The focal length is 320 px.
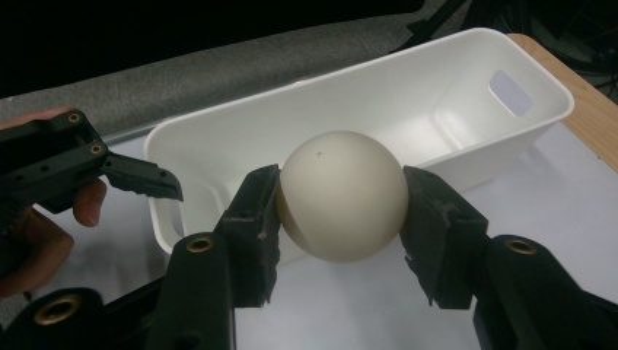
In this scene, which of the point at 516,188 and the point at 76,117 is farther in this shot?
the point at 516,188

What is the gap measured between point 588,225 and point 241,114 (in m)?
0.295

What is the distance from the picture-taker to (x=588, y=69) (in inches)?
48.07

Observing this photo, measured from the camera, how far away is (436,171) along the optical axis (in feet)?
0.657

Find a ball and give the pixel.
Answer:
(343,197)

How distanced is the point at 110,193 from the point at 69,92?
120.2 centimetres

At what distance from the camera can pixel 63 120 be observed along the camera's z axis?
0.164m

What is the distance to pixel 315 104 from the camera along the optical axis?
24.5 centimetres

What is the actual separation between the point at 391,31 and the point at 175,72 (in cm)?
88.9

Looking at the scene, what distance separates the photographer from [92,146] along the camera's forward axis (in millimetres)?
163

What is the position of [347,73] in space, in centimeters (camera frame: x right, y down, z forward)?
(2.8, -7.3, 23.0)

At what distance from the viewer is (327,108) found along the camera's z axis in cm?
25.4

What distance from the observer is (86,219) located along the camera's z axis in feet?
0.579

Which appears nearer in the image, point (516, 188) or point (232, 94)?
point (516, 188)

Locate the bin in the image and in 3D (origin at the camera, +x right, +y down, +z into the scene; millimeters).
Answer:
(408, 95), at (90, -71, 283)

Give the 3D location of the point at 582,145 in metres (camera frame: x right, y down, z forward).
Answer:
(0.264, -0.028, 0.303)

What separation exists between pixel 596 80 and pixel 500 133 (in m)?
1.377

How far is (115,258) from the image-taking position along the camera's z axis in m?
0.261

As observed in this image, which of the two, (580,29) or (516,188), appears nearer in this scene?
(516,188)
